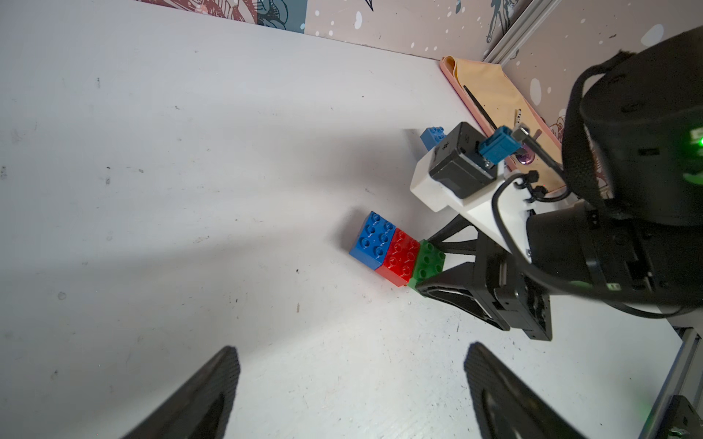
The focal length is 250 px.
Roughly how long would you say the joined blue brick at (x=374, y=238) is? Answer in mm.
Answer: Best guess, 50 mm.
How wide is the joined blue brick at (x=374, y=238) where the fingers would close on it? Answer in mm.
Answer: I'd put it at 33 mm.
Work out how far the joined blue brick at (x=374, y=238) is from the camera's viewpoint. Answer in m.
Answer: 0.261 m.
